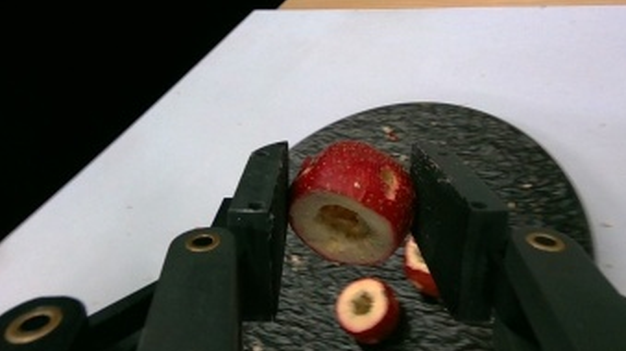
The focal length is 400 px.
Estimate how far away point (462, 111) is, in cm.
25.0
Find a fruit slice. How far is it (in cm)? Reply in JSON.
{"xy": [351, 187], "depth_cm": 9.1}
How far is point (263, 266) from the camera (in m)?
0.08
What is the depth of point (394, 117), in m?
0.28
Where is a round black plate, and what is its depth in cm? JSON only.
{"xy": [517, 169], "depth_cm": 21.0}
